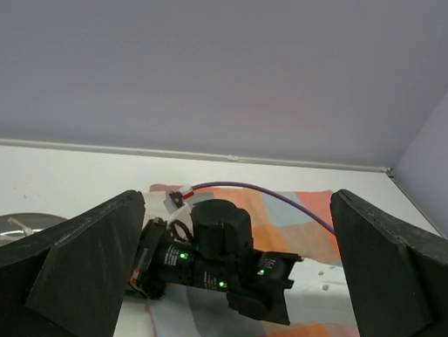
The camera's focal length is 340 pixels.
Question: Gripper needs to go left or right to reach the checkered cloth at column 199, row 329?
Answer: left

Question: Estimate the distance between the camera and the checkered cloth at column 199, row 329. In cm, please. Leave out the unit.
Answer: 46.8

